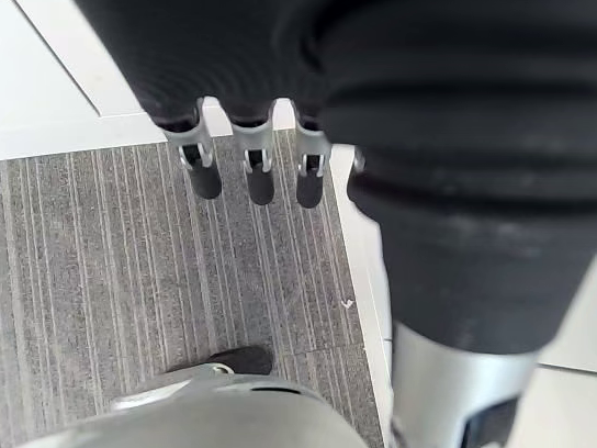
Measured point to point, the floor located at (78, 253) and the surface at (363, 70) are 0.643 m apart.
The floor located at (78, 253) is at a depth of 0.563 m.
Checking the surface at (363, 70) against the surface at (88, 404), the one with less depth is the surface at (363, 70).
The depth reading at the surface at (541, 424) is 0.230 m.
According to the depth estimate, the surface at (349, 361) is 0.562 m from the camera.
